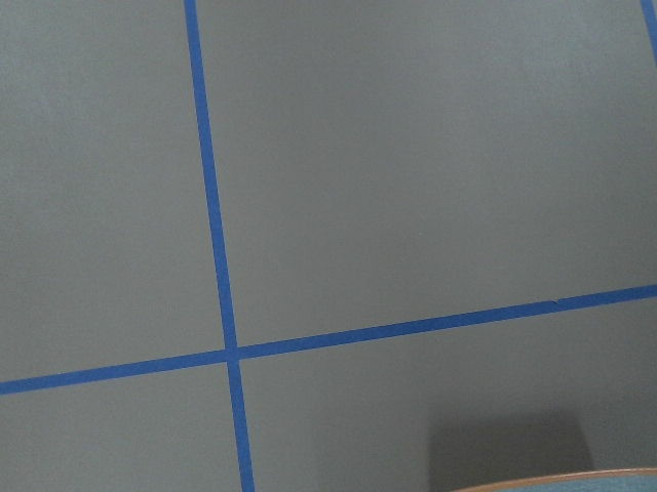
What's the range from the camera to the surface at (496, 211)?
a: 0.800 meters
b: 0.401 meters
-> b
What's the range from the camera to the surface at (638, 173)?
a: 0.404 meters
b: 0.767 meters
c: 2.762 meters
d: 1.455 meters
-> a
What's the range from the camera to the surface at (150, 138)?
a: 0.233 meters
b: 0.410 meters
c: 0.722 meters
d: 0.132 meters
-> b
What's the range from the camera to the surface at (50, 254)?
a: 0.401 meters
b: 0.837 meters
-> a
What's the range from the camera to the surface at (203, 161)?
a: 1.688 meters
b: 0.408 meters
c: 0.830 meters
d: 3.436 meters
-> b
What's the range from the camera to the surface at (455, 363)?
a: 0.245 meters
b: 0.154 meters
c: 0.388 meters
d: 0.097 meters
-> c
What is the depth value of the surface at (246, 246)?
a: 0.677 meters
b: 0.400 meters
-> b
